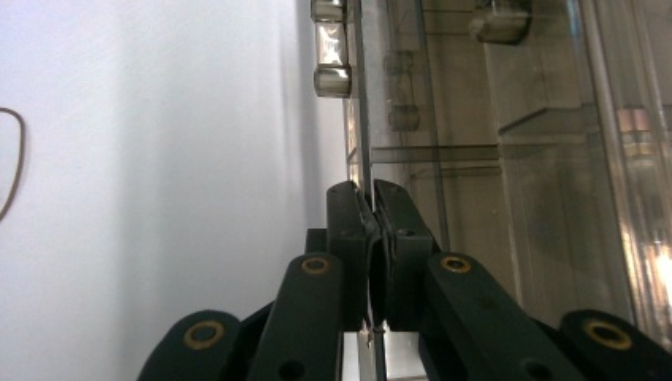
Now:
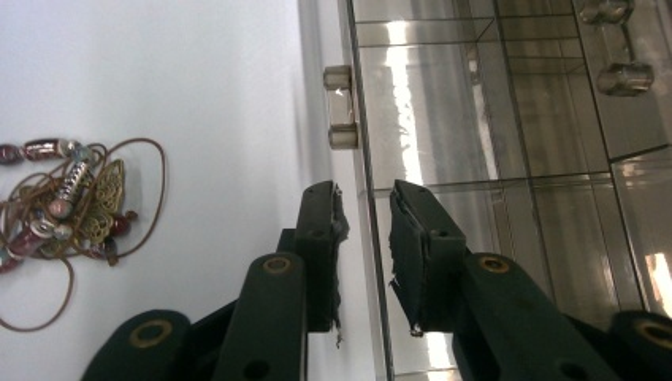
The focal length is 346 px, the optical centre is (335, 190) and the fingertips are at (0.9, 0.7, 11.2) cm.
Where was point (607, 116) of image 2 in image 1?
[493, 72]
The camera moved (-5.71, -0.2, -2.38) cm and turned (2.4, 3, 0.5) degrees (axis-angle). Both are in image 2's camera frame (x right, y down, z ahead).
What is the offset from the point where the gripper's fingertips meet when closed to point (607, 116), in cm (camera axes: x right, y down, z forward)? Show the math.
Same point in image 1: (493, 72)
Lens distortion: small
Without the rotation = (493, 72) rotated by (-2.4, -3, -0.5) degrees = (469, 89)
Shift in x = 469 - 607 = -138 px
Pixels from centre = 469 - 335 = 134 px
Depth = (focal length · move right - pixels from centre · move ahead) / shift = (346 · (-5.71) - 134 · (-2.38)) / (-138) = (-1975.66 - (-318.92)) / (-138) = -1656.74 / (-138) = 12.0 cm
Right of the camera ≈ 9.6 cm
Down from the camera ≈ -2.6 cm
From the fingertips = (right, down, depth) - fingertips = (9.6, -2.6, 12.0) - (0.9, 0.7, 11.2) = (8.7, -3.3, 0.8) cm
Is that point where the fingertips would close? no
